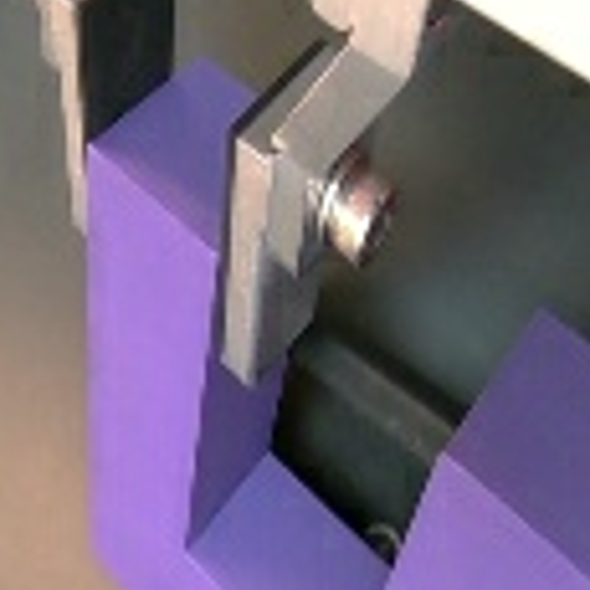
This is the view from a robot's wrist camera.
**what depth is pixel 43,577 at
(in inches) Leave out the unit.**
10.0

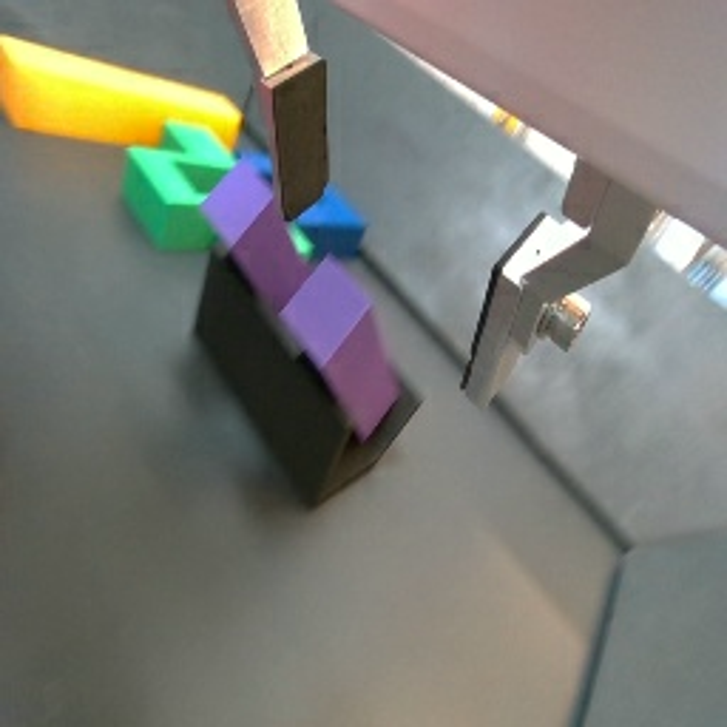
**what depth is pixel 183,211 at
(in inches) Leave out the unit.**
12.4

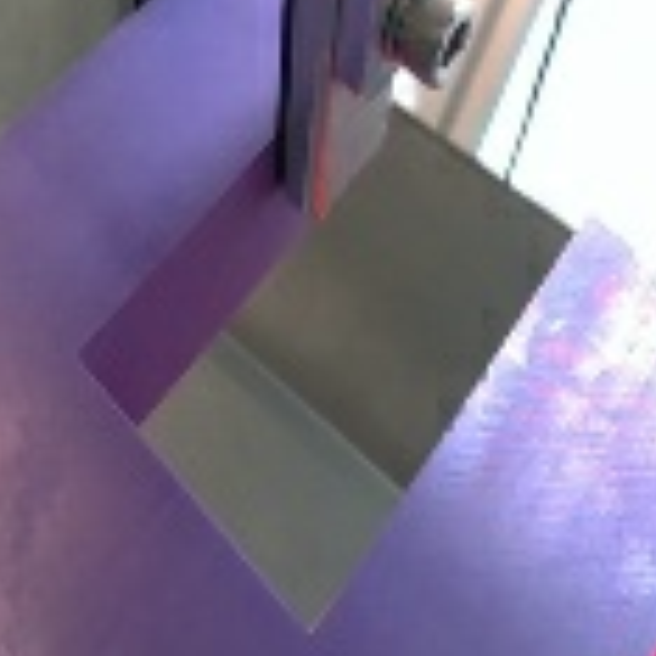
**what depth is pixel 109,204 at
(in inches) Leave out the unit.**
6.9

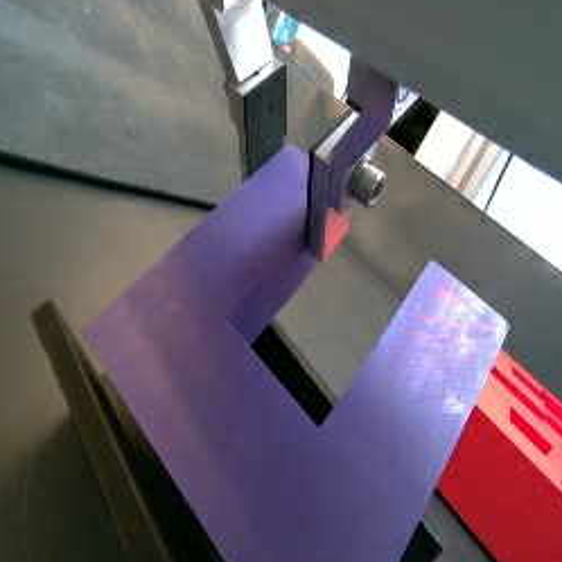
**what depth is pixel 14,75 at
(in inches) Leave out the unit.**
8.6

